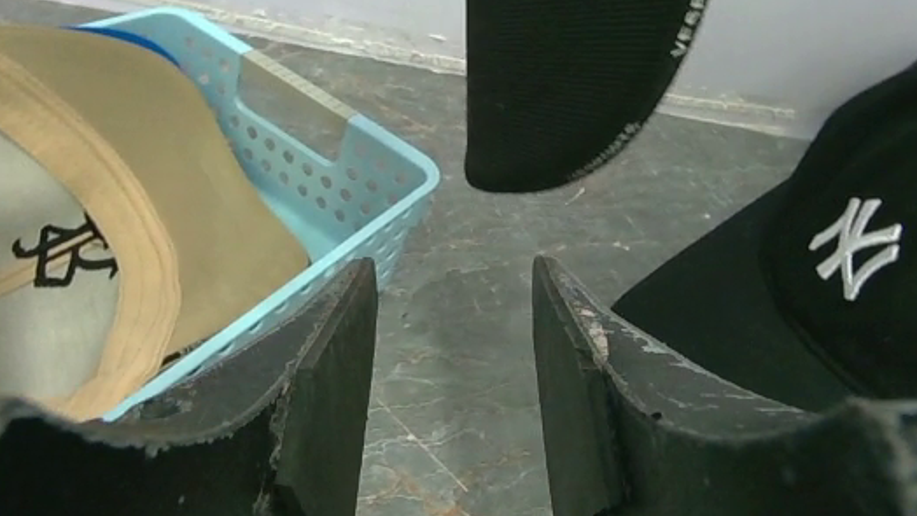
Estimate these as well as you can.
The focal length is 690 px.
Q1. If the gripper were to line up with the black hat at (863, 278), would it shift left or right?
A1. Right.

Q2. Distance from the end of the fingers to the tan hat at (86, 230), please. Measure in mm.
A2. 264 mm.

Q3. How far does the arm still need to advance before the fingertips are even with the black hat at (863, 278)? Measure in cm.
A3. 5.1 cm.

